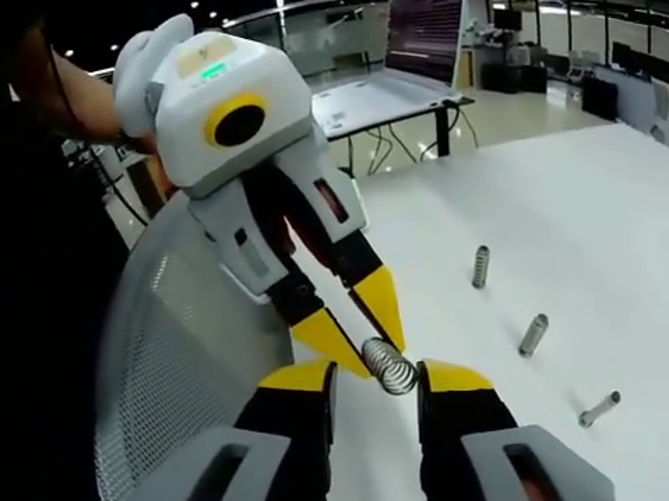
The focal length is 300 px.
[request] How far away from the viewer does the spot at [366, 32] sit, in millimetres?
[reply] 4636 millimetres.
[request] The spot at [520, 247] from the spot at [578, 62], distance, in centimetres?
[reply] 557.6 centimetres.
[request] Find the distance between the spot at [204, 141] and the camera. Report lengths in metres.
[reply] 0.105 metres.
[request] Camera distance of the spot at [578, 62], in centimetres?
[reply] 291.3 centimetres.
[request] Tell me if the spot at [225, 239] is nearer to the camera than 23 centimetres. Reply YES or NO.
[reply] YES.
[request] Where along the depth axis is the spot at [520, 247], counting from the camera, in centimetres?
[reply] 34.4 centimetres.
